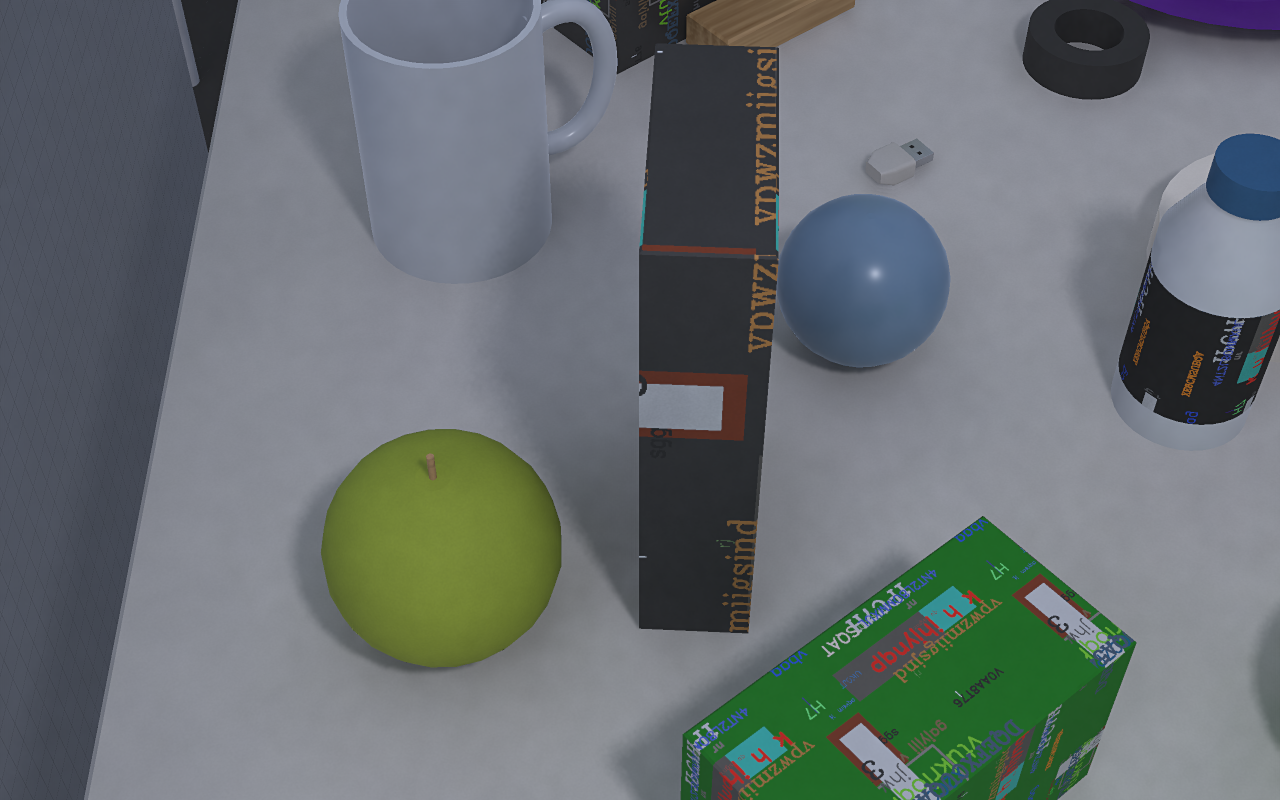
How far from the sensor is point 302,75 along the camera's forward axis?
81.0 cm

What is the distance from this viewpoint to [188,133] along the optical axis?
121.8 cm

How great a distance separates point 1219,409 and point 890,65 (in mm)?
257

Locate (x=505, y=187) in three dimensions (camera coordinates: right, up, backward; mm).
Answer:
(-53, 84, -687)

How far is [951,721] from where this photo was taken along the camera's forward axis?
48.8 centimetres

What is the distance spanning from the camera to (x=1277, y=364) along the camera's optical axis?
0.686 meters

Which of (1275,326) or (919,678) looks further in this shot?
(1275,326)

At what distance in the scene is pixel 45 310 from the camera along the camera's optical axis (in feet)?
2.906

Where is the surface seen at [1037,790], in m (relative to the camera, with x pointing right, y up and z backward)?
(0.122, -0.120, -0.533)

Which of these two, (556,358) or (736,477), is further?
(556,358)

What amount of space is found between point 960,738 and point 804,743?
44mm

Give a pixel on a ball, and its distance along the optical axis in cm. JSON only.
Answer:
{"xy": [863, 280], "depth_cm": 63.6}

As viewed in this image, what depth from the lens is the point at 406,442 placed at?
56.8 cm

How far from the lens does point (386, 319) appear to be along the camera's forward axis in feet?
2.305

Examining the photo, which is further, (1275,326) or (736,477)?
(1275,326)

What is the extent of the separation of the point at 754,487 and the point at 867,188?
25.5 centimetres

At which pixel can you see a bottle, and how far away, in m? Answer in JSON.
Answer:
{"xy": [1207, 305], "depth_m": 0.602}

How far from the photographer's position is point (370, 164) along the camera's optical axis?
2.261 ft

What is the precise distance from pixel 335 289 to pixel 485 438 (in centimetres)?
16.6
